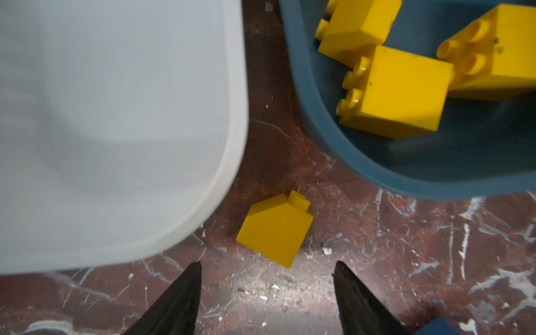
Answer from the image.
**If the yellow lego located at column 278, row 220 were nudged slightly to the right from the camera's view, would the yellow lego located at column 278, row 220 and the yellow brick located at column 395, row 84 end up closer together or further apart?**
closer together

**If the yellow brick located at column 395, row 84 tows the yellow lego located at column 278, row 220 behind it, which way is the pair heading in the image, left or right?**
right

